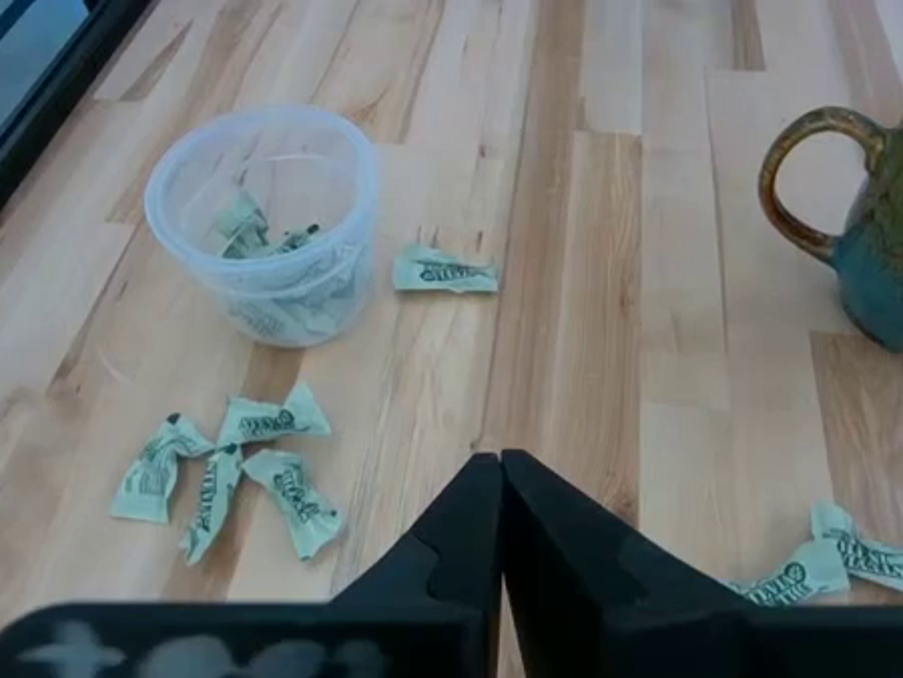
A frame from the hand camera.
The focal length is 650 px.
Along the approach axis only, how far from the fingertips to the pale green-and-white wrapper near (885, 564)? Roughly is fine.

about 0.13 m

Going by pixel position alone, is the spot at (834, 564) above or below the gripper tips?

below

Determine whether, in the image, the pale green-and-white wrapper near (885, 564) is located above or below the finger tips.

below

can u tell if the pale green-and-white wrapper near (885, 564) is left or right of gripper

right

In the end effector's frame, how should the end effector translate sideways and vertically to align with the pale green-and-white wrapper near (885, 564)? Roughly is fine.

0.17 m right, 0.11 m down

